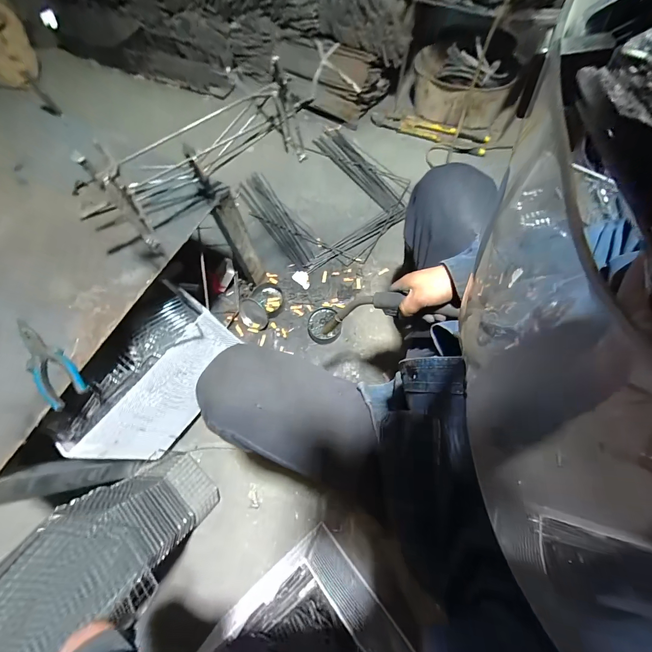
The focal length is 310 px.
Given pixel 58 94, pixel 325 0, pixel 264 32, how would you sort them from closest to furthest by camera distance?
1. pixel 325 0
2. pixel 264 32
3. pixel 58 94

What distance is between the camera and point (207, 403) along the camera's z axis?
387 mm

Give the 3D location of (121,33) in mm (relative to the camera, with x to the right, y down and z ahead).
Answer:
(-832, -1187, 1261)

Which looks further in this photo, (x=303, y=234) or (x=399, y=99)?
(x=399, y=99)

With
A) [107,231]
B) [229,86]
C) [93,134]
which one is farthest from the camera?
[229,86]

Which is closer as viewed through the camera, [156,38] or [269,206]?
[269,206]

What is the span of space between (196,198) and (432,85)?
87.8 centimetres

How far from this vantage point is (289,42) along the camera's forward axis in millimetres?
1083

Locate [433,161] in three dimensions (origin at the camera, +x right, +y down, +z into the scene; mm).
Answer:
(389, -597, 1123)

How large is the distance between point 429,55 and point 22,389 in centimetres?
140.2

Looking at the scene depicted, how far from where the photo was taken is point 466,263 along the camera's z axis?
415 millimetres

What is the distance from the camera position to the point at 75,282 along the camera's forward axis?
0.555m

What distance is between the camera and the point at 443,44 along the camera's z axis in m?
1.020

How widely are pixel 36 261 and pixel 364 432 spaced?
664 millimetres

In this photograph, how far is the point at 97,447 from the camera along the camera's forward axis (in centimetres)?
60.6

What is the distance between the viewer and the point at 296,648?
1.604ft

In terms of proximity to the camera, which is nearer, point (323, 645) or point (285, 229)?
point (323, 645)

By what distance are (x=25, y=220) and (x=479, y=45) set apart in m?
1.217

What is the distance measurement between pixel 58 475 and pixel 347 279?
0.796 meters

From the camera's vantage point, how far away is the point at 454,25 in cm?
104.8

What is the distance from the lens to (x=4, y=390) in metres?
0.509

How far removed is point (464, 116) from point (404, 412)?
114.3cm

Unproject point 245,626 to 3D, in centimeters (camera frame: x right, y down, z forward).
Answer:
(-13.0, 48.5, 50.0)
